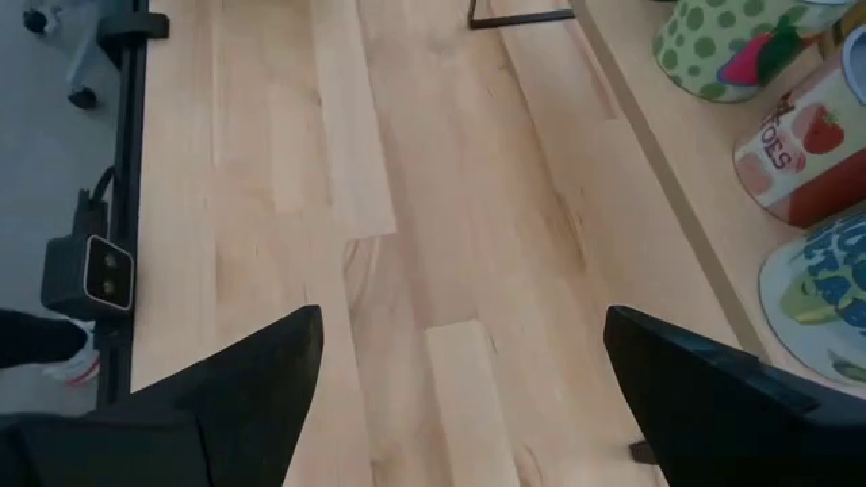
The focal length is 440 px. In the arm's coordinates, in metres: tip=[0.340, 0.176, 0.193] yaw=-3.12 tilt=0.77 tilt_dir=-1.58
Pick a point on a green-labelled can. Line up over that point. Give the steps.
Green-labelled can: at (725, 42)
Where the gripper would land: (435, 395)
Offset right in the picture: about 0.125 m
Offset up in the picture: about 0.138 m
Picture right, in the arm's axes = (cos(yaw), sin(yaw)) = (cos(-3.12), sin(-3.12)) = (-1.000, -0.022)
Picture up, in the arm's axes = (-sin(yaw), cos(yaw)) = (0.022, -1.000)
Move = offset right * picture right + offset up * picture up = 0.125 * (-1.000, -0.022) + 0.138 * (0.022, -1.000) = (-0.122, -0.141) m
New position = tip + move = (0.340, 0.176) + (-0.122, -0.141) = (0.218, 0.035) m
Length of the move = sqrt((-0.122)^2 + (-0.141)^2) = 0.186 m
Lined up to begin with (within 0.02 m)? 0.186 >= 0.02, so no
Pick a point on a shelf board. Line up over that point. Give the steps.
Shelf board: at (686, 127)
Where the gripper would land: (435, 395)
Offset right in the picture: about 0.117 m
Offset up in the picture: about 0.113 m
Picture right, in the arm's axes = (cos(yaw), sin(yaw)) = (cos(-3.12), sin(-3.12)) = (-1.000, -0.022)
Picture up, in the arm's axes = (-sin(yaw), cos(yaw)) = (0.022, -1.000)
Move = offset right * picture right + offset up * picture up = 0.117 * (-1.000, -0.022) + 0.113 * (0.022, -1.000) = (-0.115, -0.116) m
New position = tip + move = (0.340, 0.176) + (-0.115, -0.116) = (0.225, 0.060) m
Length of the move = sqrt((-0.115)^2 + (-0.116)^2) = 0.163 m
Lined up to begin with (within 0.02 m)? 0.163 >= 0.02, so no
